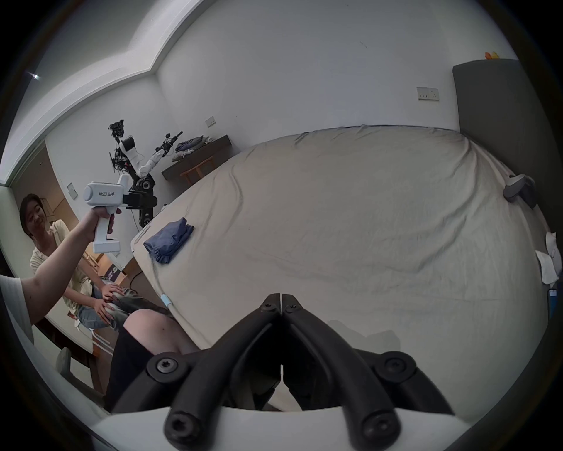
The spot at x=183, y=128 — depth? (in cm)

189.8

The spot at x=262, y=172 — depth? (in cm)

81.0

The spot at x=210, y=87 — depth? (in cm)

129.9

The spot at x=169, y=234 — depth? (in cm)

51.3

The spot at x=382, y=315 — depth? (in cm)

18.5

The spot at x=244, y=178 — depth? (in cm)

83.1

